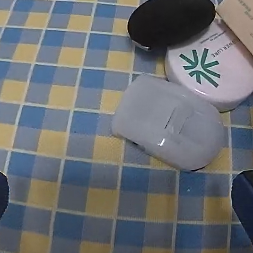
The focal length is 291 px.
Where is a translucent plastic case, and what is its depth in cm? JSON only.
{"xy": [168, 129], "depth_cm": 13.7}
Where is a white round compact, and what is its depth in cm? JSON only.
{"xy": [210, 66], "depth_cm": 15.0}
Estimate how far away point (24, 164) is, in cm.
13.8
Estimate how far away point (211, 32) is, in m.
0.161
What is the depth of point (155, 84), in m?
0.144
